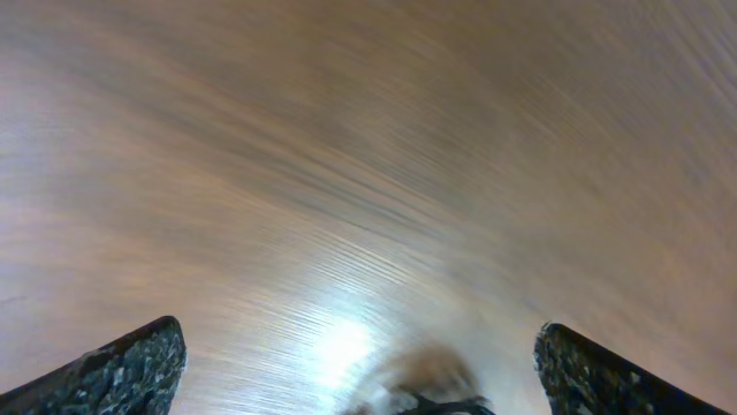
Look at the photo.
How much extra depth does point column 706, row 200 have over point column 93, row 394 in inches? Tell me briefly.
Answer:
Looks like 7.5 inches.
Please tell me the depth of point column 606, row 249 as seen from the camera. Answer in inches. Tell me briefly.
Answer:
Approximately 9.8 inches.
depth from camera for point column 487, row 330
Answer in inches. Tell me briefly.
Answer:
Maybe 9.9 inches.
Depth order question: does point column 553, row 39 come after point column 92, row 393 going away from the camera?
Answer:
Yes
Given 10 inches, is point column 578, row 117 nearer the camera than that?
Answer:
Yes
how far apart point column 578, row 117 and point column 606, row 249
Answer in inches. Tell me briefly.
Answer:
My estimate is 3.9 inches.
